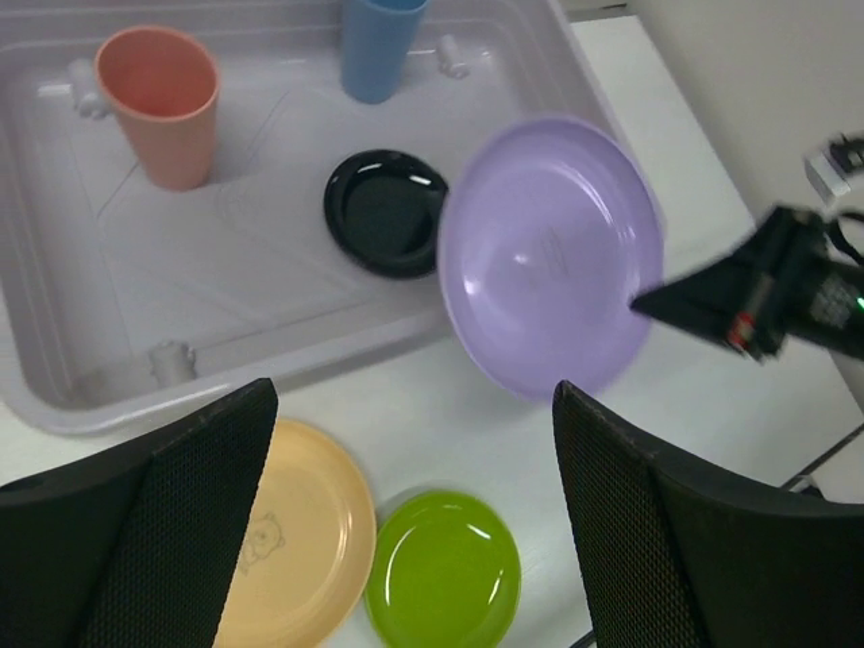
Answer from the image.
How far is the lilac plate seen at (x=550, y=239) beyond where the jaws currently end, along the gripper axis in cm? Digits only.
21.9
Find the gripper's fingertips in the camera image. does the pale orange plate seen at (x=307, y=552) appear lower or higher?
lower
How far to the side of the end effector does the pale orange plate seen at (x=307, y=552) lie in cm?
left 10.3
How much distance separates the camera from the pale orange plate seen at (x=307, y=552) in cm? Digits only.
46.0
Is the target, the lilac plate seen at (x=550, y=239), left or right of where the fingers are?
right
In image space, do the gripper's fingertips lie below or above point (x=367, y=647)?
above
